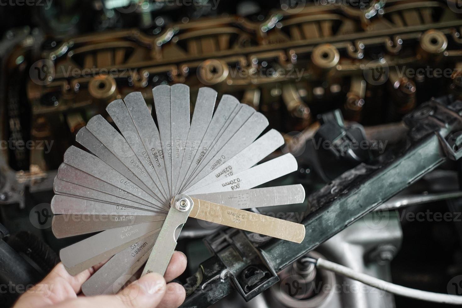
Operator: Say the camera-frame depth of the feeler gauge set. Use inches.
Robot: Approx. 17.1 inches
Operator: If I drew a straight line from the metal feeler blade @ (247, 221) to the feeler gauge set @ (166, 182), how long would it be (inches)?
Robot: Approx. 2.4 inches
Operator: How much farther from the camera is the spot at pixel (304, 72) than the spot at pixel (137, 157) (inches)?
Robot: Approx. 6.6 inches
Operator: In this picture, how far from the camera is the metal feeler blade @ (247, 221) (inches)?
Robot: Approx. 17.0 inches
